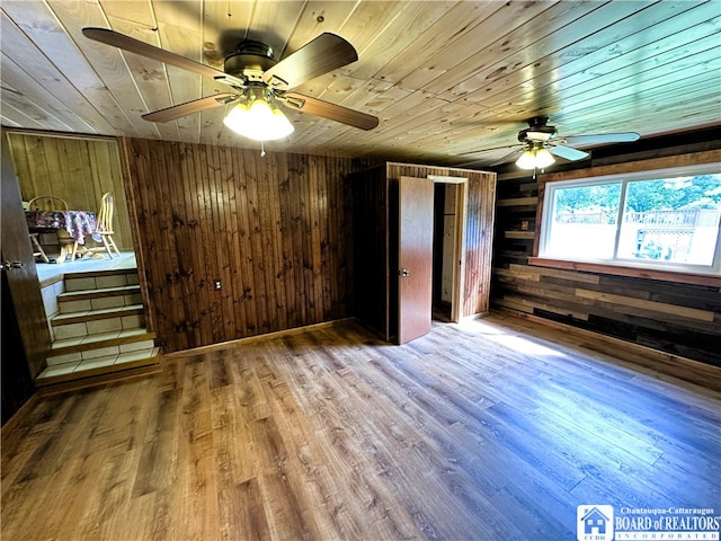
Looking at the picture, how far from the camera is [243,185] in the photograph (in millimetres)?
3518

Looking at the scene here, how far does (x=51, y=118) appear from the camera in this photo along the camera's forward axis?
2307mm

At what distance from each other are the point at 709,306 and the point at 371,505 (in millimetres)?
3700

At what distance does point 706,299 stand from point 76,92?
5.50m

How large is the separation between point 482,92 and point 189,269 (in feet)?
11.0

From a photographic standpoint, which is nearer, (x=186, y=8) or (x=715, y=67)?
(x=186, y=8)

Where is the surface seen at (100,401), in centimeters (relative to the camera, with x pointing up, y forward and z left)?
(-116, 256, 229)

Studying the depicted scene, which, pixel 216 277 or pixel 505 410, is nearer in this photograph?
pixel 505 410

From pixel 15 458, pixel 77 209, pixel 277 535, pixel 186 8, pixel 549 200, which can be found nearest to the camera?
pixel 186 8

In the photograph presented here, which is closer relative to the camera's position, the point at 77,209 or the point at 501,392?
the point at 501,392

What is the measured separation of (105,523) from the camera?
59.8 inches

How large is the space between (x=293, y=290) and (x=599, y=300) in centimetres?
392

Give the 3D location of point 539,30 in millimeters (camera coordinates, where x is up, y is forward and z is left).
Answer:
(1076, 1305, -802)

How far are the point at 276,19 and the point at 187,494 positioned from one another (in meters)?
2.47

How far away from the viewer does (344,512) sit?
1564 mm

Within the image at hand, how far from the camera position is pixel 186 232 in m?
3.31

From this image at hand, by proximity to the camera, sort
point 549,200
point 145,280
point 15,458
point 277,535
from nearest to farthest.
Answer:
point 277,535
point 15,458
point 145,280
point 549,200

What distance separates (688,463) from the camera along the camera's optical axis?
5.97 ft

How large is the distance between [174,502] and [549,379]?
3.10 meters

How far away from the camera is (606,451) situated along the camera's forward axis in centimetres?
193

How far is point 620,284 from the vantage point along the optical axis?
3430 millimetres

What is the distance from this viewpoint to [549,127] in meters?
2.47

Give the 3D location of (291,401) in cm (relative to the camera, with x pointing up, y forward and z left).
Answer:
(-115, 254, 61)
